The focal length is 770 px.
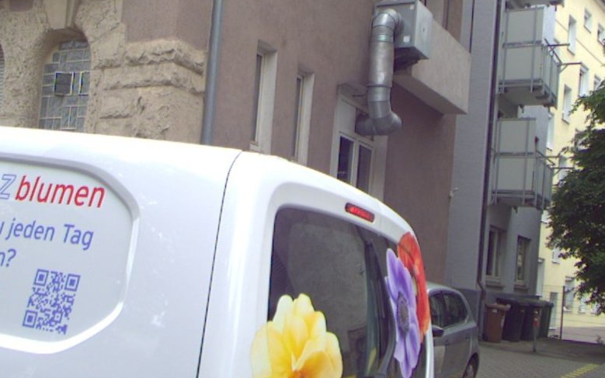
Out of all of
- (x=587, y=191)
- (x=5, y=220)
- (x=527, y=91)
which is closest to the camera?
(x=5, y=220)

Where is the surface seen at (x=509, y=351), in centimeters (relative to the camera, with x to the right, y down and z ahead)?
(424, 326, 1593)

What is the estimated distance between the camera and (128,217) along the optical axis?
1981 millimetres

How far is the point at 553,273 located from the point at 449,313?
32200 mm

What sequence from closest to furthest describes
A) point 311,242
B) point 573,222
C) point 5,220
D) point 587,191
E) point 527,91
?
point 311,242 → point 5,220 → point 527,91 → point 587,191 → point 573,222

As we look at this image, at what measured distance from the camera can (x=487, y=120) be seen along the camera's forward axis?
19.6m

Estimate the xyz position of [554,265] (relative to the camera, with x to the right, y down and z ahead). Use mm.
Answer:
(10670, 3205, 33308)

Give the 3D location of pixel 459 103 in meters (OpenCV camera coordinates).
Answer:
(2.91, -1.52, 14.66)

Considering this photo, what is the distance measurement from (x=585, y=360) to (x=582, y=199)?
944 cm

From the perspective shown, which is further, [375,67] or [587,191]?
[587,191]

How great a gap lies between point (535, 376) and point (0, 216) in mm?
11921

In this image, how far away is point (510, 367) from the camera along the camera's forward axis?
13354mm

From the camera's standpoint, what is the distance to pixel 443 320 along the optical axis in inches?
115

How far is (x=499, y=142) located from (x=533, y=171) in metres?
1.11

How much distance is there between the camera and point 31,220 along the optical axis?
214 cm

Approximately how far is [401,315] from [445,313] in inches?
6.9

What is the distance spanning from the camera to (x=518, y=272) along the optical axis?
77.1 ft

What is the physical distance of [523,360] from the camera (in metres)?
14.5

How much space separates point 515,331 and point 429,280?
719 inches

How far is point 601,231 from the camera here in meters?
24.5

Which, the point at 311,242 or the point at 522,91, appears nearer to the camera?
the point at 311,242

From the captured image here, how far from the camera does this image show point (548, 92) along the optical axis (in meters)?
20.8

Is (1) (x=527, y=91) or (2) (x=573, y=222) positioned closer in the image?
(1) (x=527, y=91)
